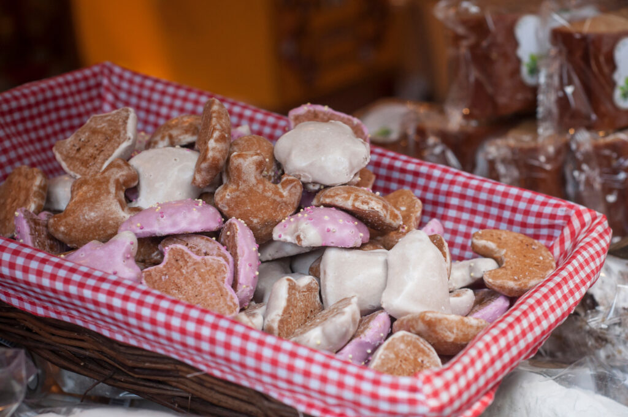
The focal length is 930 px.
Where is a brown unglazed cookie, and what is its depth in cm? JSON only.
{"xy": [441, 329], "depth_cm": 47.4}
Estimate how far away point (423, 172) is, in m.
0.62
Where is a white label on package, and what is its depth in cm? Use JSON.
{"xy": [528, 48], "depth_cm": 73.7}
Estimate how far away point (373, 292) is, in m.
0.51
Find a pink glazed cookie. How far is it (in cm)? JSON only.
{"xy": [175, 218], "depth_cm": 51.4}
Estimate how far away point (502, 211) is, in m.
0.60
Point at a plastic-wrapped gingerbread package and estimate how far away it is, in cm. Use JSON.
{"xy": [525, 159], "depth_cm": 72.7}
